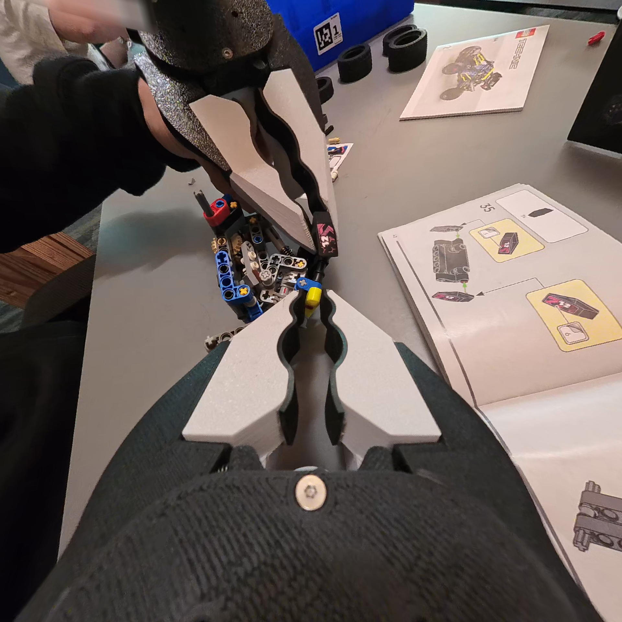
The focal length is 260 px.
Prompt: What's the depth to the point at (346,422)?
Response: about 2.7 in

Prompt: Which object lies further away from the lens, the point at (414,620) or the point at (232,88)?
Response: the point at (232,88)

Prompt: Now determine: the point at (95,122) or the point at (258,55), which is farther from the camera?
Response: the point at (95,122)

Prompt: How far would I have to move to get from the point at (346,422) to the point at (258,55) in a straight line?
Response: about 7.6 in

